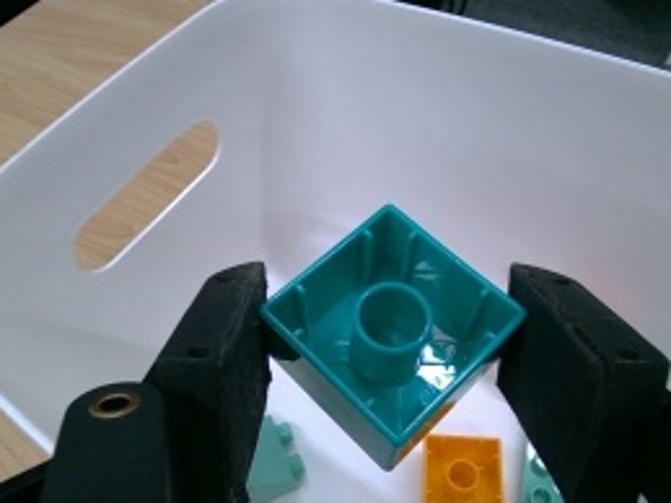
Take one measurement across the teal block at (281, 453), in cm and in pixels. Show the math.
Real size ≈ 3.0 cm
Opposite edges: (271, 498), (288, 427)
Size in the image = √((288 - 271)² + (498 - 427)²) = 73 px
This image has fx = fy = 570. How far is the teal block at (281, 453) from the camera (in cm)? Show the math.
Depth = focal length · real size / size in the image = 570 · 3.0 / 73 = 23.4 cm
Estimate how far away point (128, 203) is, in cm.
37.2
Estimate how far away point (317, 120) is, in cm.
26.6
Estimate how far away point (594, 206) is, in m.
0.216
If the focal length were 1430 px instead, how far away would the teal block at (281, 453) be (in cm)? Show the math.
Depth = focal length · real size / size in the image = 1430 · 3.0 / 73 = 58.8 cm
